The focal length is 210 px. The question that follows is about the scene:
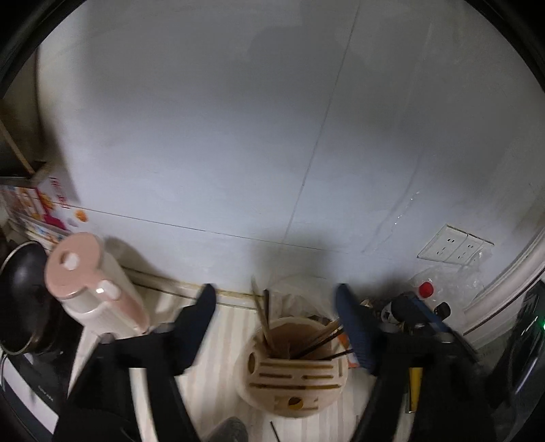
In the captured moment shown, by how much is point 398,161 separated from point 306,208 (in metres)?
0.14

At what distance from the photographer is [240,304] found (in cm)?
48.2

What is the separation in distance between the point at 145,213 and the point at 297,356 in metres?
0.31

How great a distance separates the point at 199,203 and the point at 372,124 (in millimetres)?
239

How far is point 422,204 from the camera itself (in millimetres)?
262

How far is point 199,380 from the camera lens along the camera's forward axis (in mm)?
342

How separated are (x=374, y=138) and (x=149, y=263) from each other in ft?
1.56

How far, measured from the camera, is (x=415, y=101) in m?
0.16

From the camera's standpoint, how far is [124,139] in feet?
0.64

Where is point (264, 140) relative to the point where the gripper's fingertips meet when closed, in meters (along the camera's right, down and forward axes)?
(-0.013, -0.132, 0.078)

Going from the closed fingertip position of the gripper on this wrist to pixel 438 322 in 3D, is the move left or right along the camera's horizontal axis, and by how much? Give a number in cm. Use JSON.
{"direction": "right", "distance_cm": 15.9}

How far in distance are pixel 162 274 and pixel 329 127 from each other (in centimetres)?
45.2

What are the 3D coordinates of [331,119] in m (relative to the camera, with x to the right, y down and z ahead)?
(0.056, -0.115, 0.188)

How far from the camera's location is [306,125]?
0.20 m

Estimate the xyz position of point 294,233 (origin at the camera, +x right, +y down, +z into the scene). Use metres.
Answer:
(0.026, 0.002, 0.316)

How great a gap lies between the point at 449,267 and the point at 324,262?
13.80 inches

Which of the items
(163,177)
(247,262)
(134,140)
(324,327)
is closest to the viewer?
(134,140)

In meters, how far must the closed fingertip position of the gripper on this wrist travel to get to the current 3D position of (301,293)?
0.26

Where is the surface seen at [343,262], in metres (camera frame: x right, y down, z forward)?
(0.121, 0.056, 0.371)

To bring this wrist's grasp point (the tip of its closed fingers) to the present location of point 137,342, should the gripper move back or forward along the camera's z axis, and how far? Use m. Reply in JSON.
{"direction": "back", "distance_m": 0.065}

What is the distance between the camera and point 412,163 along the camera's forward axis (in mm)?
216

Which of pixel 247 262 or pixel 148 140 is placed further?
pixel 247 262

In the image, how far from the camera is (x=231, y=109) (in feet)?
0.60

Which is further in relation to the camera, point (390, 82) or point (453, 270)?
point (453, 270)

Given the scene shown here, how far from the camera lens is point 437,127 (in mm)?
174

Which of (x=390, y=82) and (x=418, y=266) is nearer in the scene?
(x=390, y=82)

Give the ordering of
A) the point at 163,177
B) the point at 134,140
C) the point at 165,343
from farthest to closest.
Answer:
the point at 163,177
the point at 134,140
the point at 165,343
